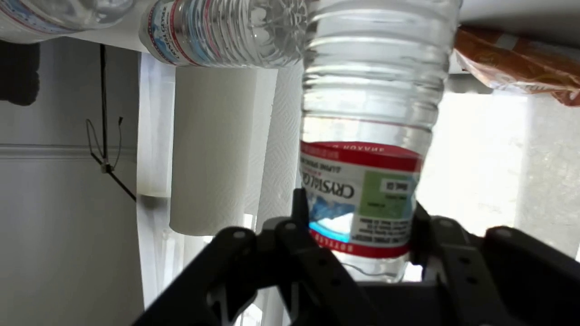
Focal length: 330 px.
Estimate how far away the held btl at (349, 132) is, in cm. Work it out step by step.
Actual size ≈ 5.1 cm
Endpoints: (301, 127), (430, 142)
Apparent size = sqrt((430 - 301)^2 + (142 - 127)^2) = 130 px
Distance = focal length * actual size / apparent size = 330 * 5.1 / 130 = 12.9 cm
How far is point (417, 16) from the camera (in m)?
0.115
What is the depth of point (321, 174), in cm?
13.1
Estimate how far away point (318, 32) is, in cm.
12.7
